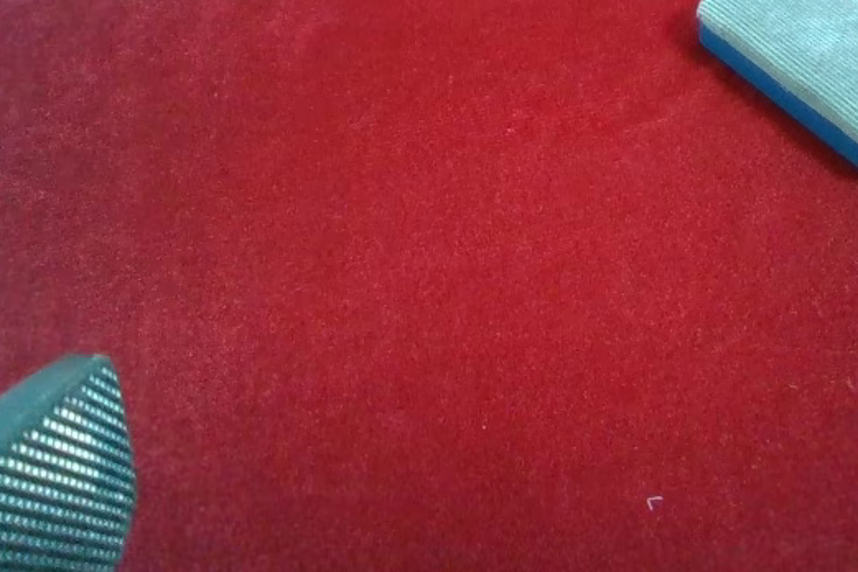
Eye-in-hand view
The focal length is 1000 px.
I need to line up with the sponge. How far sideways, in cm? 13.2 cm to the right.
How far must the end effector move forward until its tips are level with the sponge, in cm? 29.4 cm.
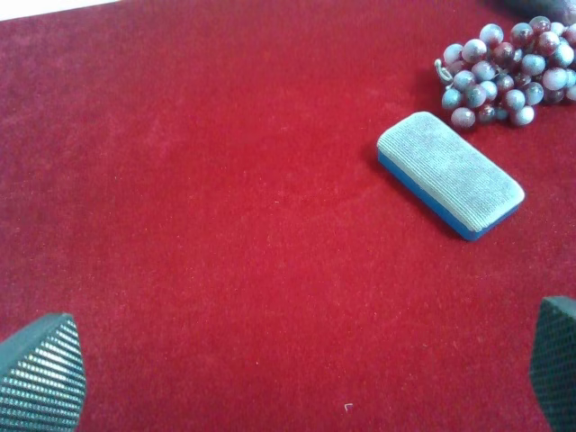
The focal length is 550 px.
I need to line up with the grapes at (505,72). How far sideways, in cm? 17.8 cm to the right.
How far must the end effector move forward until its tips are level with the grapes at (505,72), in cm? 36.6 cm.
